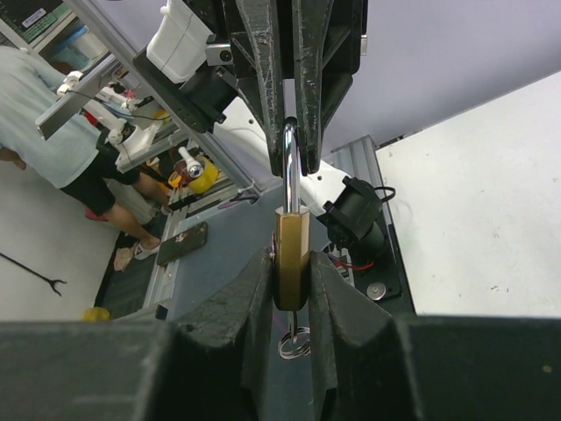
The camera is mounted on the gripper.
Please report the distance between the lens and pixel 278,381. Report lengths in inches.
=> 22.8 in
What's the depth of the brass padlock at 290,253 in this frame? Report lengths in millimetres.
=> 127 mm
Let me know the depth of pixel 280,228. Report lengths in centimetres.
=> 13.0 cm
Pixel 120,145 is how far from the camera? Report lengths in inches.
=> 54.1 in
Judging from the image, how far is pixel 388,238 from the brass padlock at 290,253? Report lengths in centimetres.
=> 53.3 cm
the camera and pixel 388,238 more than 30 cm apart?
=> yes
